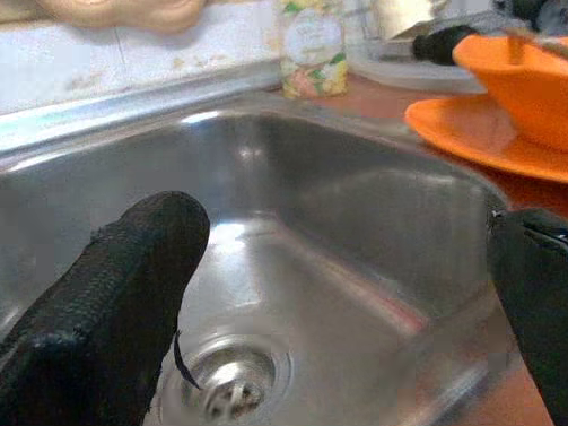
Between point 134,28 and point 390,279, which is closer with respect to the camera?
point 390,279

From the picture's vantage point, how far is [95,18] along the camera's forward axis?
463mm

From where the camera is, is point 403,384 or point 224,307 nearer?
point 403,384

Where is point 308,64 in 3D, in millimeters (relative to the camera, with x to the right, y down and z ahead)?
(27, -160, 488)

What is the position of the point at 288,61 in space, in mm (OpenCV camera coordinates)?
(5, -164, 490)

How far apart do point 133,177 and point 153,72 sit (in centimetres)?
14.3

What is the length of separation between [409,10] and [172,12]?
11.12 inches

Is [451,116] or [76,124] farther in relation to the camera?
[76,124]

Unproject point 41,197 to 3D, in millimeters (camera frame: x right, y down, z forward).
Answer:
(-216, -14, 420)

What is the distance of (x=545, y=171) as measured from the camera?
229 mm

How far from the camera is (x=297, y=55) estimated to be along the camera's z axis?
484 mm

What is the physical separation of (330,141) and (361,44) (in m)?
0.27

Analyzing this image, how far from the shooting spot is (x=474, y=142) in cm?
29.5

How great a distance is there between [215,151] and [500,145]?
286 mm

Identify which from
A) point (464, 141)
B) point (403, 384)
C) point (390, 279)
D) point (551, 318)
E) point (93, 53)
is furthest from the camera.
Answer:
point (93, 53)

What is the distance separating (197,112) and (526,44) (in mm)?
314

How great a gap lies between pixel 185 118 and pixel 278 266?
180mm

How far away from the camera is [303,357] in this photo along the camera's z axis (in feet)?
1.29

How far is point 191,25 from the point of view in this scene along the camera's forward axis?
0.53 metres

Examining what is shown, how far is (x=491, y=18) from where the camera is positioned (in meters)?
0.62

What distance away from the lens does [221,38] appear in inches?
21.85

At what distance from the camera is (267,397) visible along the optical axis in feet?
1.22

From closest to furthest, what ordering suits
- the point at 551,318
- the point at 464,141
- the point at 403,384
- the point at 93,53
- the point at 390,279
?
the point at 551,318 → the point at 403,384 → the point at 464,141 → the point at 390,279 → the point at 93,53
